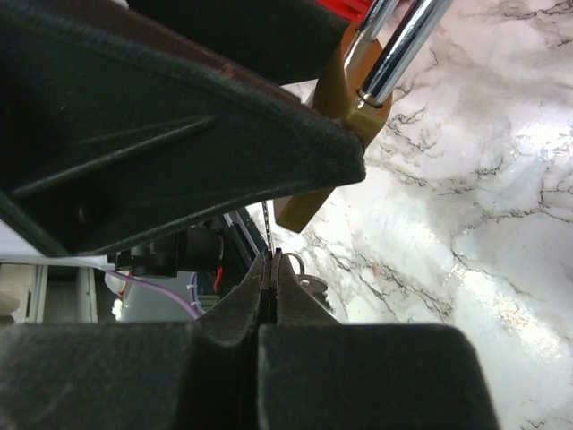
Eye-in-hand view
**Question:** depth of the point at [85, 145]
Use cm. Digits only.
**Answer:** 8.1

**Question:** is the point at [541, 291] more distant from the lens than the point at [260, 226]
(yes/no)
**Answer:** No

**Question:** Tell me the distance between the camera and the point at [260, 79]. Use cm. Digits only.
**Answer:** 7.3

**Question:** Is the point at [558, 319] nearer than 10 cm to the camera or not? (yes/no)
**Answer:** No

